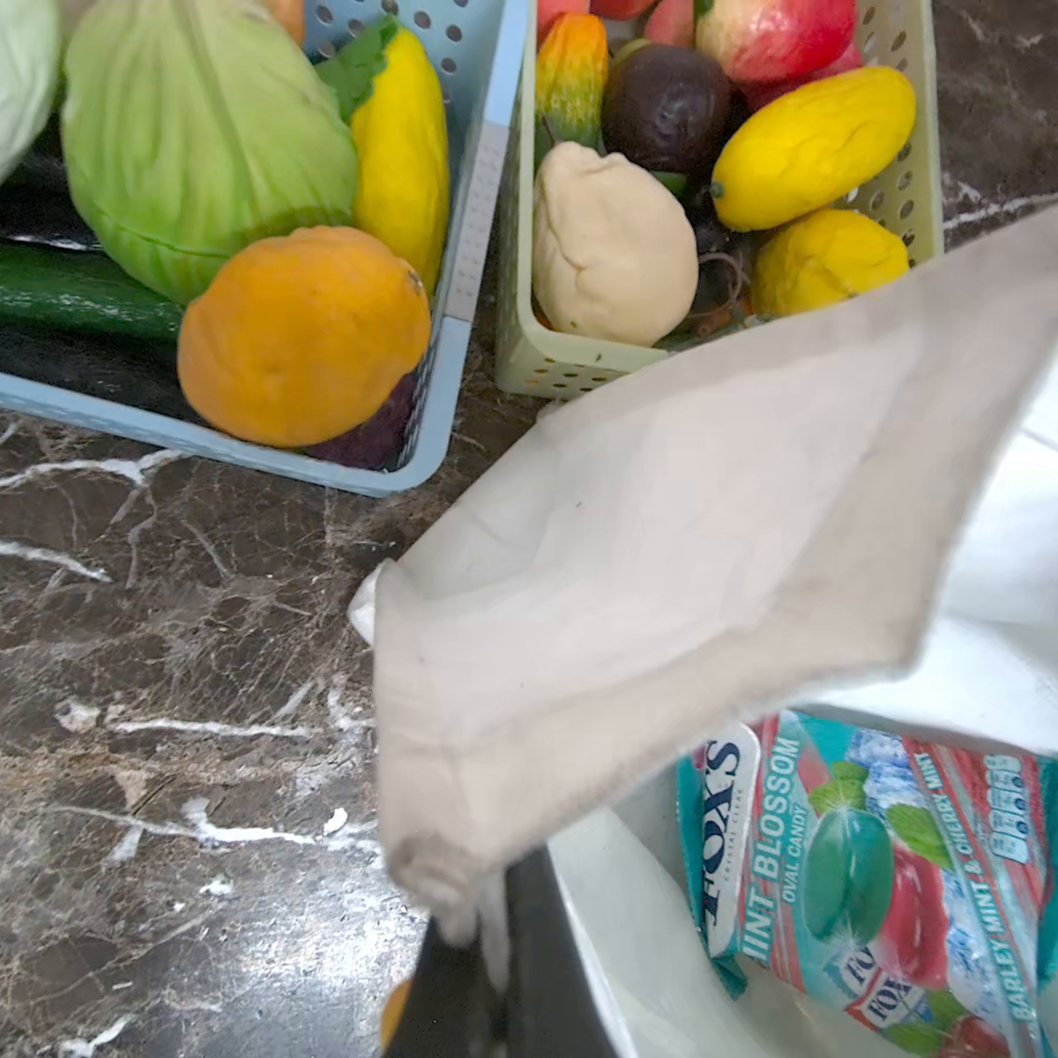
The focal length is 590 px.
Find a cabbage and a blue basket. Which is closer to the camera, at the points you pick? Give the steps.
Cabbage: pixel (208, 141), depth ≈ 18.4 cm
Blue basket: pixel (473, 34), depth ≈ 26.6 cm
Depths: 18.4 < 26.6
Closer to the camera: cabbage
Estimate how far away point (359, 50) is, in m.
0.26
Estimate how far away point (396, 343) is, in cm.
19.6
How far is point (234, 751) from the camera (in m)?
0.27
